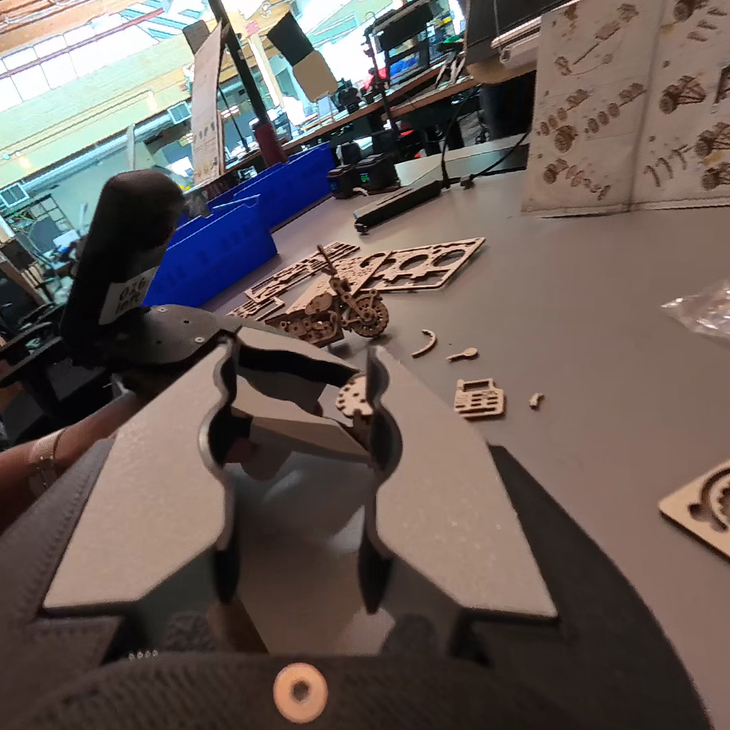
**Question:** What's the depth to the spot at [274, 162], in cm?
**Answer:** Roughly 126.7 centimeters.

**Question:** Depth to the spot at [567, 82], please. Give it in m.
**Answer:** Roughly 0.429 meters.

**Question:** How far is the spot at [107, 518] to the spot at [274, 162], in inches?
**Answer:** Roughly 53.5 inches.

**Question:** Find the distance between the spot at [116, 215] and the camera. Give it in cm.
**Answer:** Roughly 19.6 centimeters.

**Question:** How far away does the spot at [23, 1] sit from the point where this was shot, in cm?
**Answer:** Roughly 442.0 centimeters.

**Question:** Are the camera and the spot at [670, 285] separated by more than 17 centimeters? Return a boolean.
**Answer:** True

